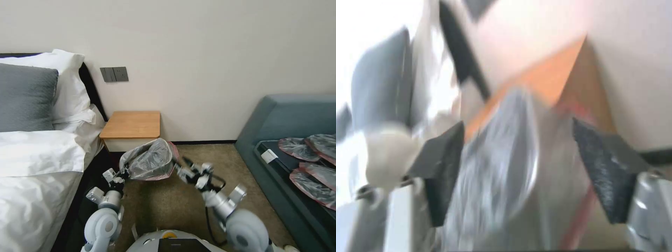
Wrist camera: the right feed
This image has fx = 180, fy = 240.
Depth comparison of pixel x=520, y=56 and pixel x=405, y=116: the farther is pixel x=520, y=56.
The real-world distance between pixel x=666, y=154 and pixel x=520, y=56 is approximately 59.6 centimetres.
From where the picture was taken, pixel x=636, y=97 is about 61.1 centimetres away.
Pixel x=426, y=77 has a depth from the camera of 56.4 centimetres.
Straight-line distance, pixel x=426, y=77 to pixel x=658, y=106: 74.6 centimetres.
